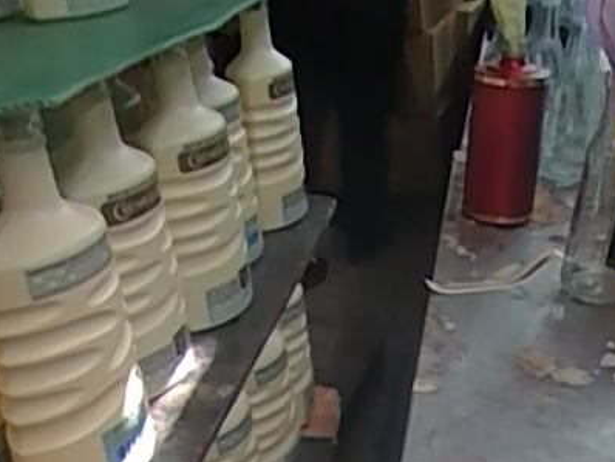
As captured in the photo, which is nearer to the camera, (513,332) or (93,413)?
(93,413)

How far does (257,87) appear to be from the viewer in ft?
2.618

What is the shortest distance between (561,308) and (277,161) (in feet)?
0.998

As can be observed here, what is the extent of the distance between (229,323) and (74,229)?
0.844 feet

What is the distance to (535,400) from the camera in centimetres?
66.8

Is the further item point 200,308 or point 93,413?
point 200,308

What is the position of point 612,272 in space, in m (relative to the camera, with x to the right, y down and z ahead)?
(0.282, 0.038, 0.796)

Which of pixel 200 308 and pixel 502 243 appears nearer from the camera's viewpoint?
pixel 200 308

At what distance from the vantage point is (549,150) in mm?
1055

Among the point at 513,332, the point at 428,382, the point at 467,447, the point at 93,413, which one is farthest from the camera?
the point at 513,332

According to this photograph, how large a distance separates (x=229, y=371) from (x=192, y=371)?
0.029 meters

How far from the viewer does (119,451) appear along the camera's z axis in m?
0.544

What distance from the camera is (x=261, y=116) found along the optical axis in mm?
817

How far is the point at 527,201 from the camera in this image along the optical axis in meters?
0.940

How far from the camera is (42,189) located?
494 mm

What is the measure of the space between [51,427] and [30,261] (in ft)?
0.341

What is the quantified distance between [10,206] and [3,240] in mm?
19

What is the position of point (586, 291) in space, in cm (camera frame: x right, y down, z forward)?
(26.1, 5.6, 80.7)

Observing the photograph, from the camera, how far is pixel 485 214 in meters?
0.945

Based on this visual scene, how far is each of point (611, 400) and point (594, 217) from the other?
21.3 cm

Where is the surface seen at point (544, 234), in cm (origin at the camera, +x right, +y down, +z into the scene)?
(25.5, 0.3, 92.9)

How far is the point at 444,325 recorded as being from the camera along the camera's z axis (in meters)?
0.760

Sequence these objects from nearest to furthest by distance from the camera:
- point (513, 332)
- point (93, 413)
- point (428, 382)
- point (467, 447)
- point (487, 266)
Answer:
point (93, 413)
point (467, 447)
point (428, 382)
point (513, 332)
point (487, 266)
